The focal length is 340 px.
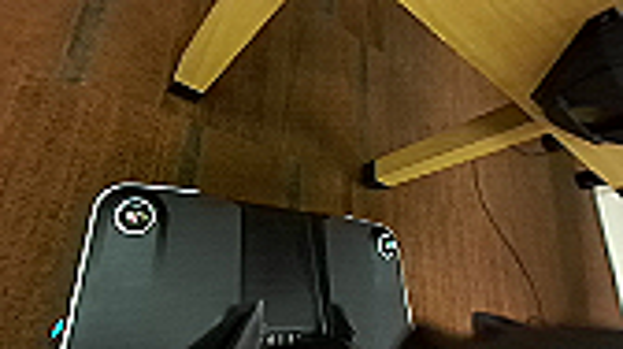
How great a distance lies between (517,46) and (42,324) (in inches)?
33.93

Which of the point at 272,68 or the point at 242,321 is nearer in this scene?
the point at 242,321

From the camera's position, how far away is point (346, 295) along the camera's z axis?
0.681 metres

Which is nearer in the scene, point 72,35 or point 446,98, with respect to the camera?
point 72,35

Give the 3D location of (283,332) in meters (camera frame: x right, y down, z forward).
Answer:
(-0.050, 0.287, 0.612)

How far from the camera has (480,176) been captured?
1761 millimetres

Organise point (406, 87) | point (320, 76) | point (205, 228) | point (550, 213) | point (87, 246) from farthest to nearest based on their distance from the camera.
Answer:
point (550, 213) → point (406, 87) → point (320, 76) → point (205, 228) → point (87, 246)

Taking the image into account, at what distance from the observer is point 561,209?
2303 mm

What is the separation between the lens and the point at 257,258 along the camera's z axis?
61.8 centimetres

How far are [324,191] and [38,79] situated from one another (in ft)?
2.549

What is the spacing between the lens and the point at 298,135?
1.100m

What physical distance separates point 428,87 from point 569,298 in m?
1.568

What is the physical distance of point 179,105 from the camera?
0.879 m

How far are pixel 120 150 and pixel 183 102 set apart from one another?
206 mm

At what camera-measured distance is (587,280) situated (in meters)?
2.271

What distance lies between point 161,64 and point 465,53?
0.762 metres

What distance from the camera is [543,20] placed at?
33.5cm

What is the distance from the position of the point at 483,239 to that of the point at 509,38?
1.479 meters

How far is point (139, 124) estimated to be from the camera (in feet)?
2.647

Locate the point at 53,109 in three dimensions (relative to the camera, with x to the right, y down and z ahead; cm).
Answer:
(-54.9, -13.9, 71.7)

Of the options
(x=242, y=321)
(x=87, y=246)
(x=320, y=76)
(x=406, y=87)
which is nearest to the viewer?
(x=242, y=321)

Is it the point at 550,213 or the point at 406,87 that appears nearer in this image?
the point at 406,87

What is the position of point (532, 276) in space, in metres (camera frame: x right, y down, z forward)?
(1.193, 0.553, 1.820)
